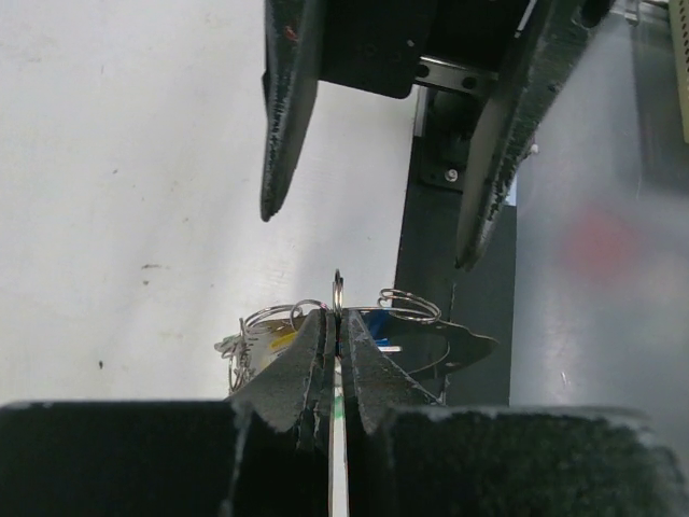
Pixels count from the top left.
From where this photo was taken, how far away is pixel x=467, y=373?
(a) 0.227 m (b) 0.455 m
b
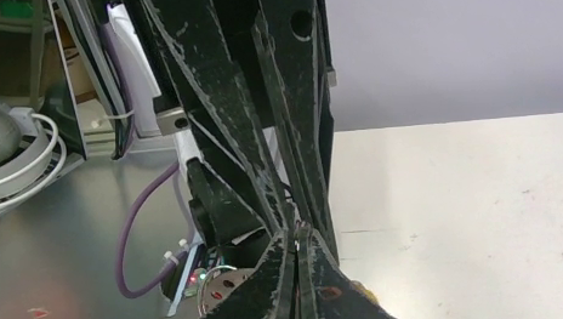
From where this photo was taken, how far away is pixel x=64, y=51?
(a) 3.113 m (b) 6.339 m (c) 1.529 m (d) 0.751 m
d
